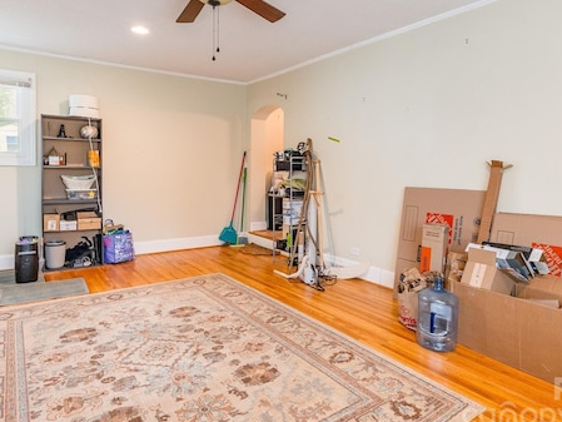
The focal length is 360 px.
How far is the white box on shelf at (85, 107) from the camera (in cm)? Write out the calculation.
Endpoints: (68, 106), (98, 106)
True span ~ 39.7 cm
Span in pixels = 98 - 68 = 30 px
Depth = focal length * true span / span in pixels = 360 * 39.7 / 30 = 476.4 cm
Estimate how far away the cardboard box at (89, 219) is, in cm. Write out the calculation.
Endpoints: (76, 220), (102, 220)
True span ~ 33.4 cm
Span in pixels = 102 - 76 = 26 px
Depth = focal length * true span / span in pixels = 360 * 33.4 / 26 = 462.5 cm
